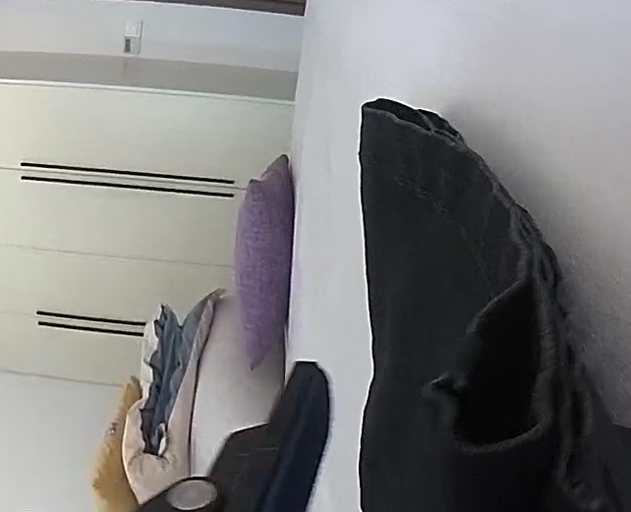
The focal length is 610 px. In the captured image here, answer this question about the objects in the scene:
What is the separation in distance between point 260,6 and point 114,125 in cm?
93.8

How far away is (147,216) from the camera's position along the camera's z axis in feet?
9.267

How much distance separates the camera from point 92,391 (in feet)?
10.193

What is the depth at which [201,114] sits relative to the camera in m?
2.667

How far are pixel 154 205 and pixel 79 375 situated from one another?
1085 mm

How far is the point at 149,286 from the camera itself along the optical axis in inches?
116.16

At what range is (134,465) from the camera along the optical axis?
4.624 ft

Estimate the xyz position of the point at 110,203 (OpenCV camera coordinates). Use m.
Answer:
(-0.973, -0.232, 2.790)

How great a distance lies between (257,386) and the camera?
1.434m

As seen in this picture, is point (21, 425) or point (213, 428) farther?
point (21, 425)

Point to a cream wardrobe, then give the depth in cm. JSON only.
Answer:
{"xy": [90, 218], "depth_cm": 281.1}

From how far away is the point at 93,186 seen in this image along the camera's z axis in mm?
2747

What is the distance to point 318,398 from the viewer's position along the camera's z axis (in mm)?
111

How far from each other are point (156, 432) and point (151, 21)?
7.112ft

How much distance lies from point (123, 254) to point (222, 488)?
2.950m

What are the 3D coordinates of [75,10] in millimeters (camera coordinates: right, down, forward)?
(-1287, -1204, 2819)

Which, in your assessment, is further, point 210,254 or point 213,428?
point 210,254
